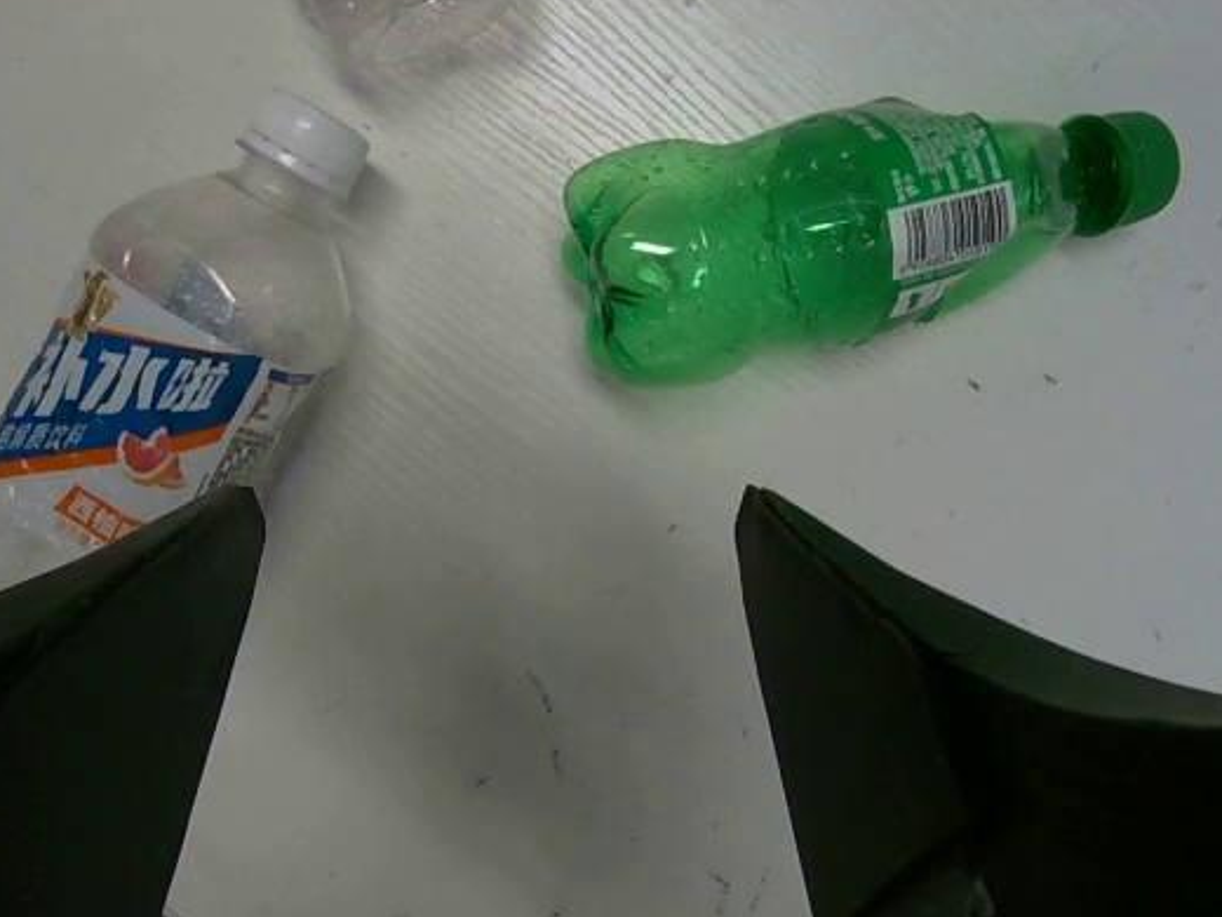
**Question:** Need depth of the green bottle at (847, 226) from the camera.
**Answer:** 20.9 centimeters

**Question:** Does a 3 centimeters opening suffice to grasp the green bottle at (847, 226) across its width? Reply YES or NO.
**Answer:** NO

**Question:** Measure the green bottle at (847, 226) for me, longest side.
**Answer:** 15.8 centimeters

